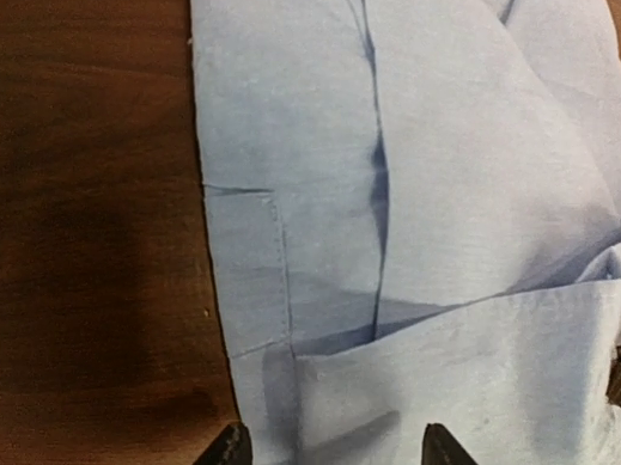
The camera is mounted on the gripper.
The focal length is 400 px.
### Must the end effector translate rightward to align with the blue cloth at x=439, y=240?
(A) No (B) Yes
(B) Yes

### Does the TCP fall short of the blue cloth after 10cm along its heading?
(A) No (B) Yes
(A) No

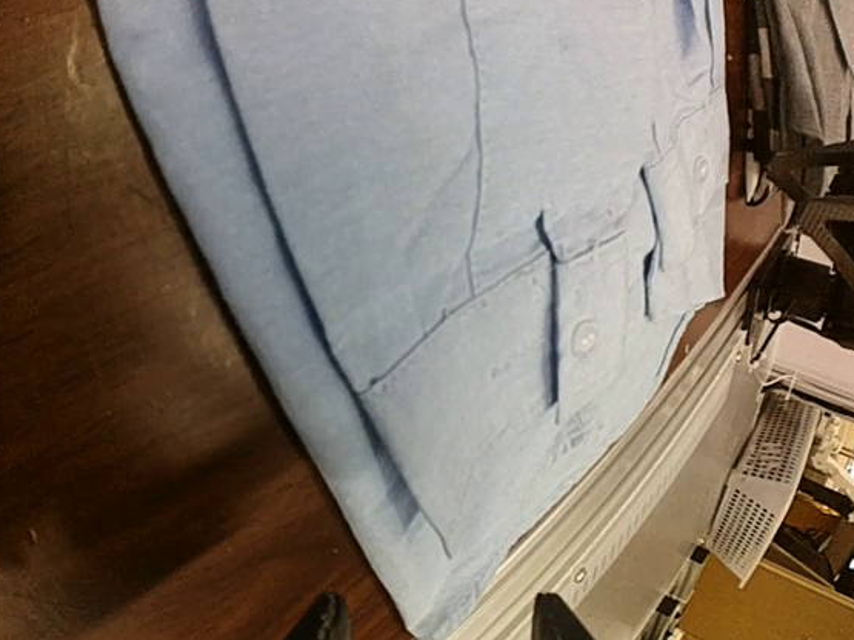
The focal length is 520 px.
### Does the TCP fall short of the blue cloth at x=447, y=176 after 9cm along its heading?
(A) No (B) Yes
(A) No

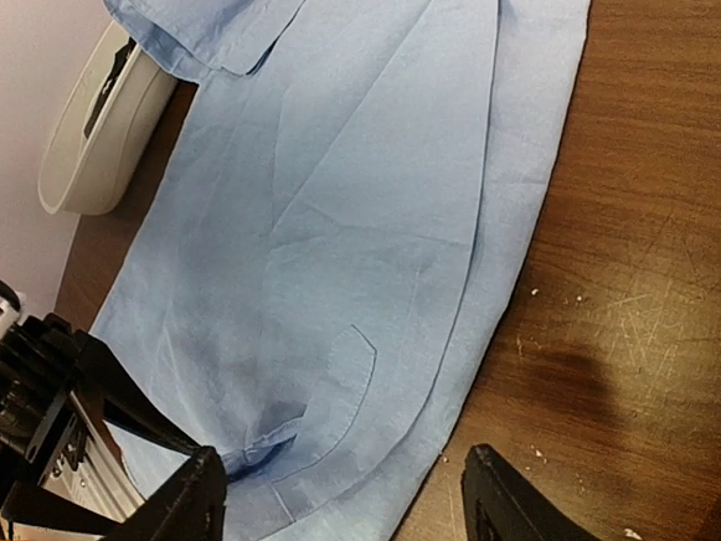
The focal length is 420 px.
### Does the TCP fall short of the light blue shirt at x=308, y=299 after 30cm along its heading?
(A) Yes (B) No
(B) No

